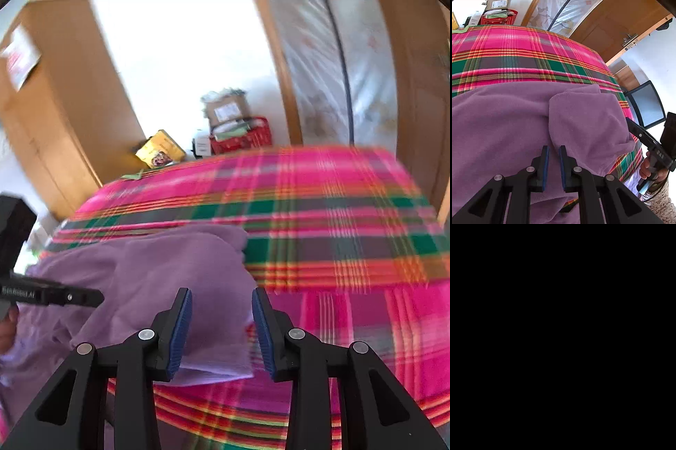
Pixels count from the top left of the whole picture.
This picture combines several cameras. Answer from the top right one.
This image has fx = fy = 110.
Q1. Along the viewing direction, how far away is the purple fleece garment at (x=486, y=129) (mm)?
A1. 96 millimeters.

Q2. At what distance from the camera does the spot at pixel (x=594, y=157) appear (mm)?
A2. 149 millimeters.

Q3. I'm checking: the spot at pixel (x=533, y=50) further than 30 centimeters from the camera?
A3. No.

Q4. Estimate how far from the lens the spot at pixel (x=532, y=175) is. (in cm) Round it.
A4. 7 centimeters.

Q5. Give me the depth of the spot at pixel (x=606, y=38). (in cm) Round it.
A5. 79 centimeters.

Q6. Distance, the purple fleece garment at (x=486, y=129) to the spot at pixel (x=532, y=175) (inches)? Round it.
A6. 3 inches.

